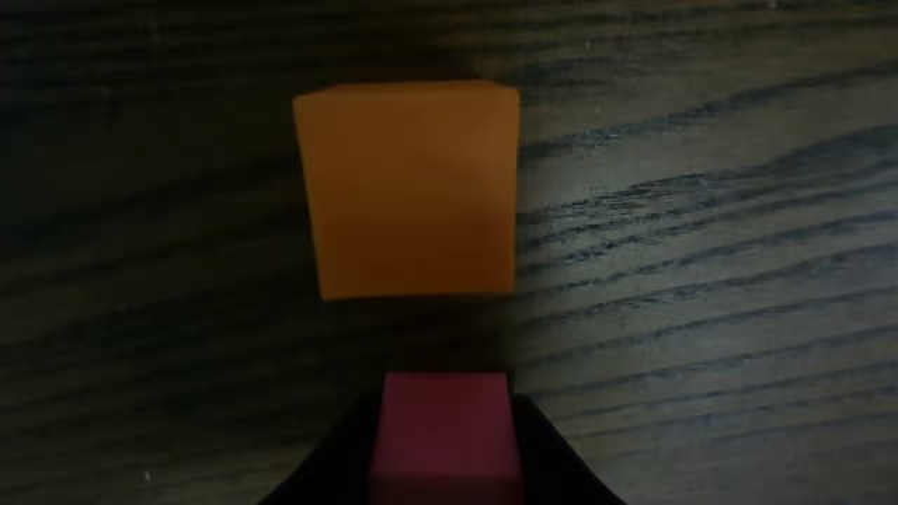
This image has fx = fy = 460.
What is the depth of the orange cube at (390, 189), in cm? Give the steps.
Actual size ≈ 2.4 cm
Edge pixels: (308, 193), (516, 185)
Size in the image = sqrt((516 - 308)^2 + (193 - 185)^2) = 208 px
Depth = focal length * actual size / size in the image = 460 * 2.4 / 208 = 5.3 cm
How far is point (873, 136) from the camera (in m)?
0.080
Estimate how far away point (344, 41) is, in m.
0.071
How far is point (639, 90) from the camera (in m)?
0.076
